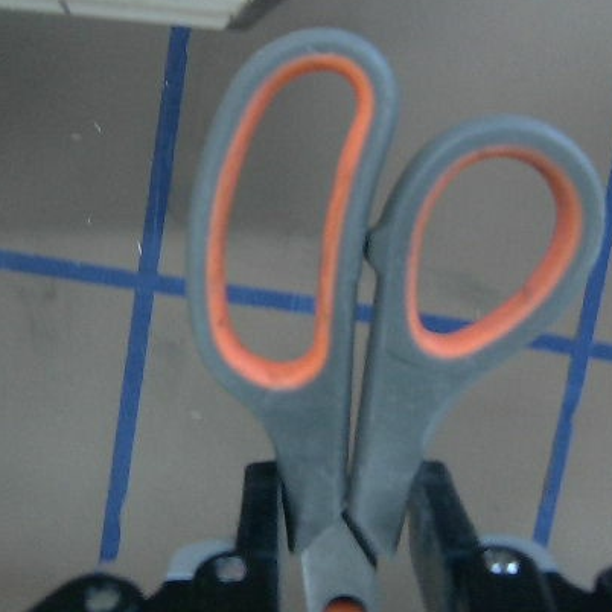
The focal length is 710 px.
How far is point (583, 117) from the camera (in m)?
0.372
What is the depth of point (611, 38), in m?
0.367
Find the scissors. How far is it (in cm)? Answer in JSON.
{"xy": [344, 506], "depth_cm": 14.8}
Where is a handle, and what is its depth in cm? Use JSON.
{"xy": [419, 367], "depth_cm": 14.2}
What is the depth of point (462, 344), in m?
0.144
